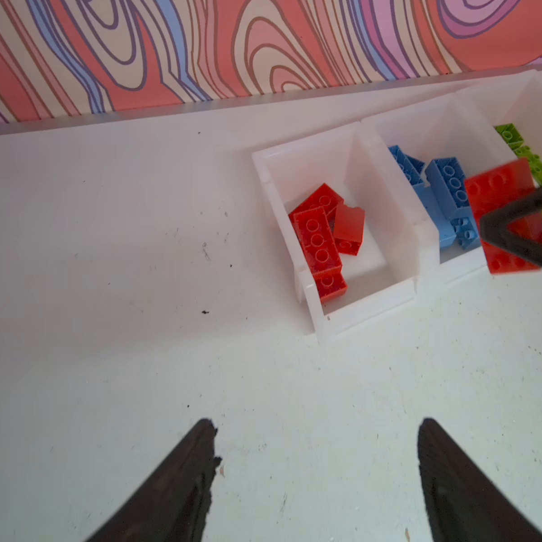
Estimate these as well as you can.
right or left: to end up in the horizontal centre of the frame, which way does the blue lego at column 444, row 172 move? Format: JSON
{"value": "left"}
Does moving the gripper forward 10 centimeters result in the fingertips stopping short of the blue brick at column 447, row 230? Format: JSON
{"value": true}
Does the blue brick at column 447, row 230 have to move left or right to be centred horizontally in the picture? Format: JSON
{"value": "left"}
